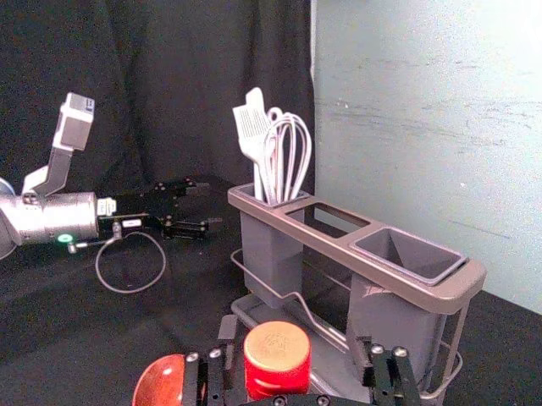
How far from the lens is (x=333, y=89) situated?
920mm

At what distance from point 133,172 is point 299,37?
56.4 centimetres

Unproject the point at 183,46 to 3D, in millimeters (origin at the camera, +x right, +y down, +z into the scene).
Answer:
(-212, -384, 806)

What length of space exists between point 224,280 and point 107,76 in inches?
21.78

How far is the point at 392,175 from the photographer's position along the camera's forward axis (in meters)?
0.856

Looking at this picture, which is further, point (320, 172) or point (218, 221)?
point (320, 172)

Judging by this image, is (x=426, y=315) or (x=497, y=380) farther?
(x=497, y=380)

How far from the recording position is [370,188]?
36.23 inches

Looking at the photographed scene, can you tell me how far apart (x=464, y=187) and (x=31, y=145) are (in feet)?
3.097

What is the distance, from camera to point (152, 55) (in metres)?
0.778

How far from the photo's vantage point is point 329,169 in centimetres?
101.3

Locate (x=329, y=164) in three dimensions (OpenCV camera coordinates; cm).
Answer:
(17.7, -11.9, 101.0)

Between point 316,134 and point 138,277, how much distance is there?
70.1 centimetres

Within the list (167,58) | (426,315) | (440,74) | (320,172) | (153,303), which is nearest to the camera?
(426,315)

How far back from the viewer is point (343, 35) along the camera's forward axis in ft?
2.785

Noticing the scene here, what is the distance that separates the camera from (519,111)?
615mm

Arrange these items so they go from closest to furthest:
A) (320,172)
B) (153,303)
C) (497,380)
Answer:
(497,380) < (153,303) < (320,172)

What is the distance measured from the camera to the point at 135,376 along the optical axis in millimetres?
331

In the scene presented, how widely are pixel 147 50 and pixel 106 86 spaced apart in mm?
129

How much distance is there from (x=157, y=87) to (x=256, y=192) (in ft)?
1.930

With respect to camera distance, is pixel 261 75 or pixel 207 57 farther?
pixel 261 75

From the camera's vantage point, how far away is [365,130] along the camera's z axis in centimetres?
88.1

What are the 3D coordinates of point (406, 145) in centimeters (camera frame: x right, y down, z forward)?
(32.8, -14.2, 80.4)
